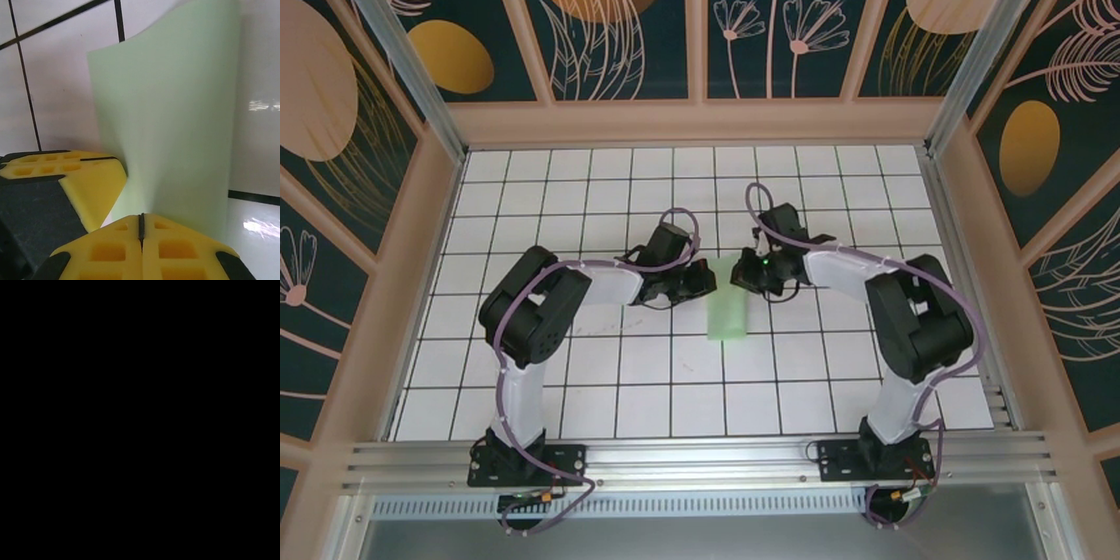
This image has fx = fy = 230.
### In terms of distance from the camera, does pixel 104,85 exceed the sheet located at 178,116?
yes

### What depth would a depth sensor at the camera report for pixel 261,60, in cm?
about 8.7 cm

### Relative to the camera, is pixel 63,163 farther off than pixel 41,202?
yes

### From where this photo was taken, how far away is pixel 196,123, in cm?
about 10.6 cm

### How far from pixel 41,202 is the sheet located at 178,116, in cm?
about 7.5 cm

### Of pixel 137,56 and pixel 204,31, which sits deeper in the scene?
pixel 137,56

